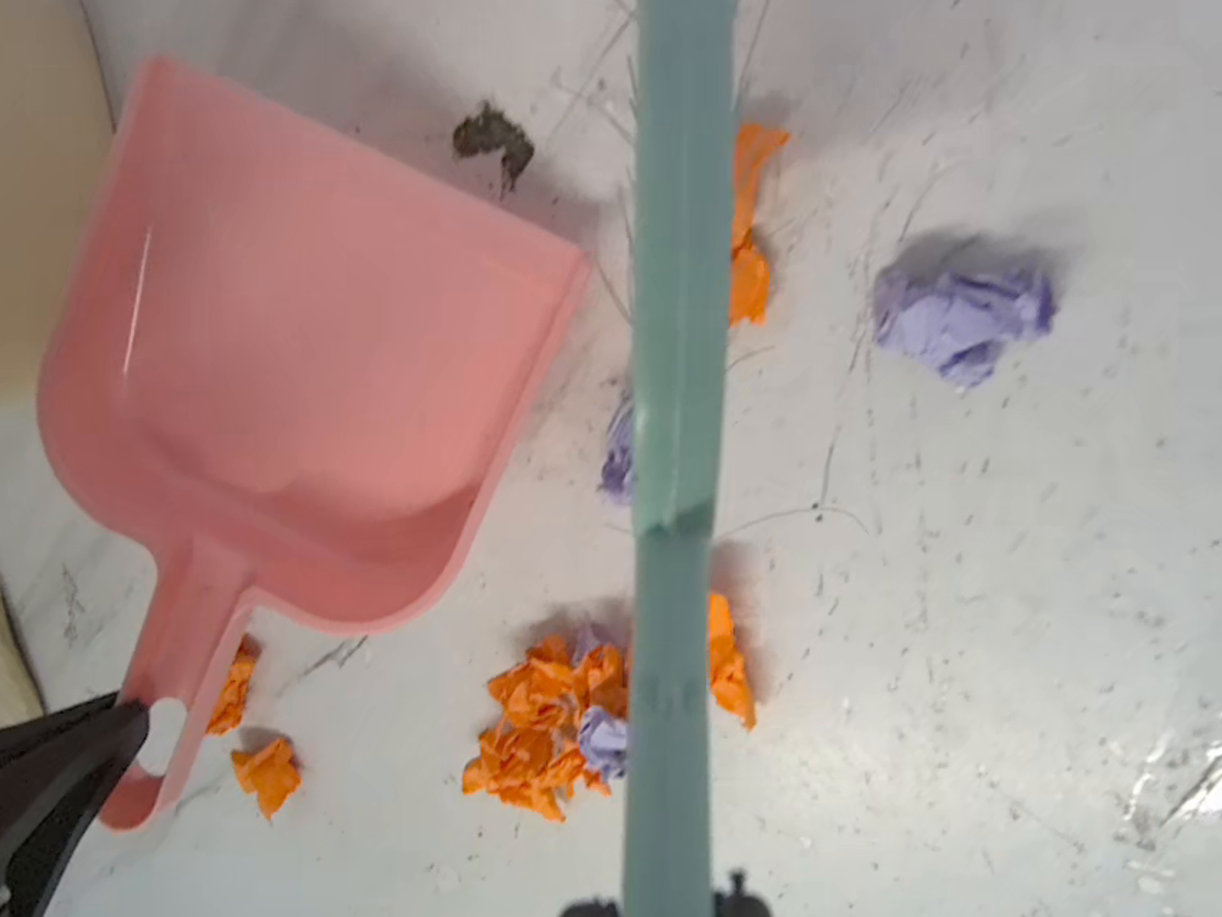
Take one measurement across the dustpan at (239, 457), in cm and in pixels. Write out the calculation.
Physical span ≈ 17.2 cm
Edge pixels: (133, 696), (376, 151)
Apparent span = √((376 − 133)² + (696 − 151)²) = 597 px
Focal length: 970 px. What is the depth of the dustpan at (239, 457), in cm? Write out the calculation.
Depth = focal length × physical span ÷ apparent span = 970 × 17.2 ÷ 597 = 27.9 cm
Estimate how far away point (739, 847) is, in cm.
32.0
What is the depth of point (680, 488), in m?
0.097
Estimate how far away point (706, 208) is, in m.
0.099
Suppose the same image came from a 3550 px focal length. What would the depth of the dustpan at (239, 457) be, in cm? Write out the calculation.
Depth = focal length × physical span ÷ apparent span = 3550 × 17.2 ÷ 597 = 102.3 cm
